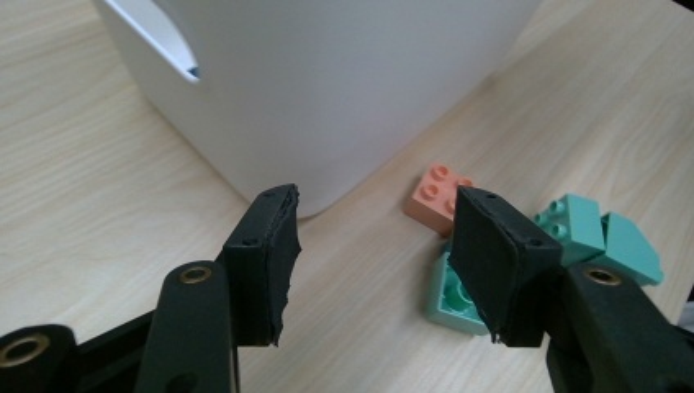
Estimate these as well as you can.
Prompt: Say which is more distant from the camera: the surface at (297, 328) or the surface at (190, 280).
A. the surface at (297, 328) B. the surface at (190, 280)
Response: A

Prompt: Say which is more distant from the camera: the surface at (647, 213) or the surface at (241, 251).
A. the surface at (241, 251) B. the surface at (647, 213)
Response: B

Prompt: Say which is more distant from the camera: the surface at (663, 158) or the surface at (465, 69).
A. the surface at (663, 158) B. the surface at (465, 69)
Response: A

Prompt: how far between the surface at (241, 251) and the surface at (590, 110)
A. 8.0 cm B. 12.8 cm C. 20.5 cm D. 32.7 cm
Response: D

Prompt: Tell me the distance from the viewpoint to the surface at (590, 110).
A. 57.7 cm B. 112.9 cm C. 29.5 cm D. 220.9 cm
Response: C

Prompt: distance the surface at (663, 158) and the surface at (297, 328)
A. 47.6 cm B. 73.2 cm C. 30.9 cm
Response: C

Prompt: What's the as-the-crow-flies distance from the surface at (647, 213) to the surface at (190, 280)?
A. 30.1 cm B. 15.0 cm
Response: A

